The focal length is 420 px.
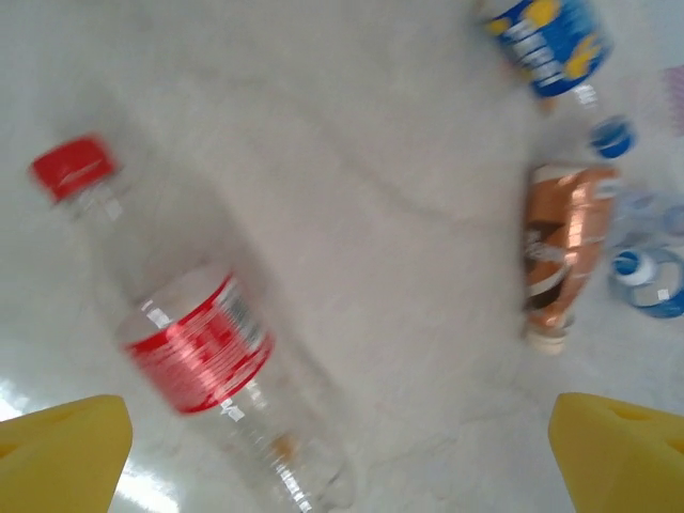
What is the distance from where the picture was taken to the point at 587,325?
17.16 inches

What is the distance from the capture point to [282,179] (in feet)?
0.829

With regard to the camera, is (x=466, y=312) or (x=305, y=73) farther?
(x=466, y=312)

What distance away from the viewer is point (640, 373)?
510mm

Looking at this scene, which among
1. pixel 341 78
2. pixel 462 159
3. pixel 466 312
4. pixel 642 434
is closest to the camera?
pixel 642 434

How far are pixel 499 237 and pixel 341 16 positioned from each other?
0.690 ft

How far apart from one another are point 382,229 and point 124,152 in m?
0.165

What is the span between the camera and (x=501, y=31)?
0.910 ft

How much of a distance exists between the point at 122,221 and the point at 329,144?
128mm

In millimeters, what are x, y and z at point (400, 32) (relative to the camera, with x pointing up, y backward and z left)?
(149, -275, -42)

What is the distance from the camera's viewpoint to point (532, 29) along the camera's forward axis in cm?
26.8

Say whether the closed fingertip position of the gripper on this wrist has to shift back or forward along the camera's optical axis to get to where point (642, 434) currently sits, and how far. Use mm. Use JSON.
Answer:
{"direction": "back", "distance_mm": 23}

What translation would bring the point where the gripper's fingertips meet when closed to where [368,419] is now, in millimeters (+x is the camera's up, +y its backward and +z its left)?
(-86, -222, -23)

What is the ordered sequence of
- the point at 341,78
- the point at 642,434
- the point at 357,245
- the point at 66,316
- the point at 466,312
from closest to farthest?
the point at 642,434
the point at 66,316
the point at 341,78
the point at 357,245
the point at 466,312

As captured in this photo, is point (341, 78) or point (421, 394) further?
point (421, 394)

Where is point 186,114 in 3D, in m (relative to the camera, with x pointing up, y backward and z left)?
(0.076, -0.222, 0.079)

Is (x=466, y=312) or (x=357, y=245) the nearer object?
(x=357, y=245)

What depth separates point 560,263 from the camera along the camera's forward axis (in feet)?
1.064

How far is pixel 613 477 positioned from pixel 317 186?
217mm

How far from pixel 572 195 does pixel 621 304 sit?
236mm

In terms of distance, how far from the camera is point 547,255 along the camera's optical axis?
0.330 meters

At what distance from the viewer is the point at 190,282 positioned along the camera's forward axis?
21.4cm

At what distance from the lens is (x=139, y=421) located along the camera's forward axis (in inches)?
9.24

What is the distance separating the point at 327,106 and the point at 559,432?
0.221m

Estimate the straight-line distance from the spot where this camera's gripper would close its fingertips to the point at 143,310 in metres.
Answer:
0.144

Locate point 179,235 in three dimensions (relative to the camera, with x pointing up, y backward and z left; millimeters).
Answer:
(12, -229, 86)

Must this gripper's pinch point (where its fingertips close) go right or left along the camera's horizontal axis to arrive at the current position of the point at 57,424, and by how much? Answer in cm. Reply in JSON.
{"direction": "left", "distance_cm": 5.1}
